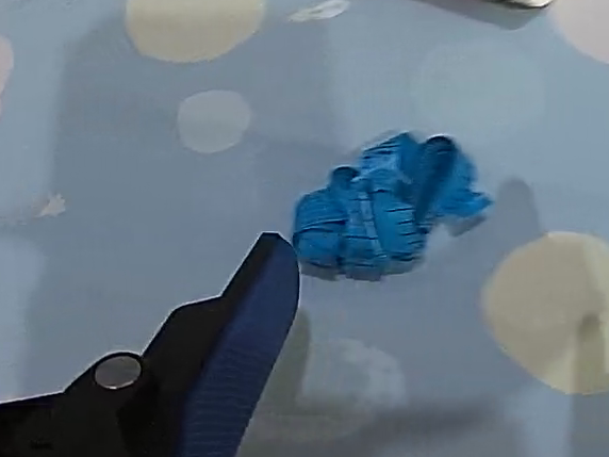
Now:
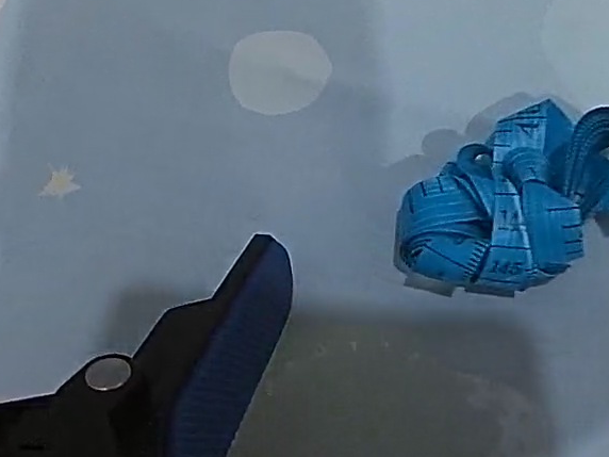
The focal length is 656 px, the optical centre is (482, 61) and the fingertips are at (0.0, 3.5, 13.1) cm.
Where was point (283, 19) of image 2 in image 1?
[218, 82]
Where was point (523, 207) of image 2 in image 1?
[372, 209]
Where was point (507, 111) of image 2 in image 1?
[375, 143]
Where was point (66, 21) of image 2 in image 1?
[58, 88]
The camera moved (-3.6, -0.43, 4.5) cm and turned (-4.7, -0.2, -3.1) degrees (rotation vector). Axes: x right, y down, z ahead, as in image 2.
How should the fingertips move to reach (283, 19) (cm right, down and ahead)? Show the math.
Match in image 1: (218, 82)
Lens distortion: too large to triangulate
Estimated depth ≈ 15.6 cm
Right of the camera ≈ -4.9 cm
Down from the camera ≈ -1.0 cm
Offset = (right, down, depth) - fingertips = (-4.9, -1.0, 15.6) - (0.0, 3.5, 13.1) = (-4.9, -4.5, 2.5) cm
Is that point where the fingertips would close? no
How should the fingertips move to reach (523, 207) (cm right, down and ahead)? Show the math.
Match in image 1: (372, 209)
Lens distortion: small
With the camera's turn undone = (372, 209) rotated by (4.7, 0.2, 3.1) degrees = (370, 147)
Disparity in x = 370 - 523 = -153 px
Pixels from centre = 370 - 482 = -112 px
Depth = (focal length × move right - pixels from centre × move ahead) / disparity = (656 × (-3.6) - (-112) × 4.5) / (-153) = (-2361.6 - (-504)) / (-153) = -1857.6 / (-153) = 12.1 cm
Right of the camera = (x - centre x) × depth / focal length = (523 - 482) × 12.1 / 656 = 0.8 cm
Down from the camera = (y - centre y) × depth / focal length = (207 - 61) × 12.1 / 656 = 2.7 cm
Offset = (right, down, depth) - fingertips = (0.8, 2.7, 12.1) - (0.0, 3.5, 13.1) = (0.8, -0.8, -1.0) cm
Is that point where the fingertips would close? yes
